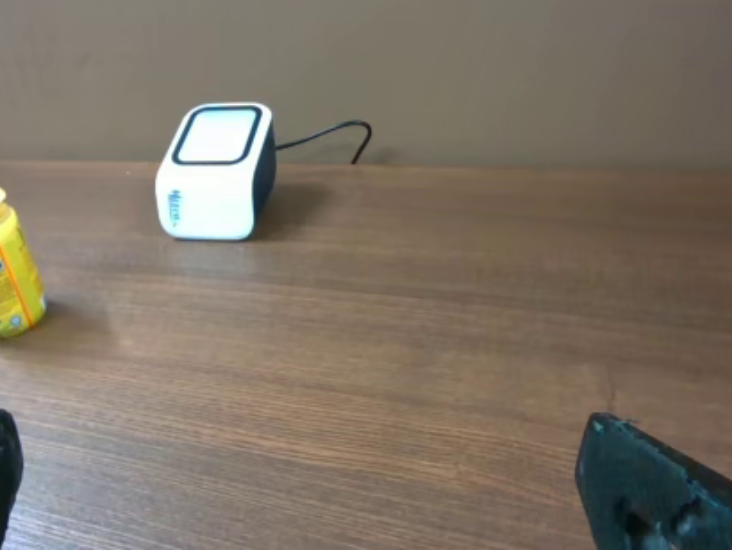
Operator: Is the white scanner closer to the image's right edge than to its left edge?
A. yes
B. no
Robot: B
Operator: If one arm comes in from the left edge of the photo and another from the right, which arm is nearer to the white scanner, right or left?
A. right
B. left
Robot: B
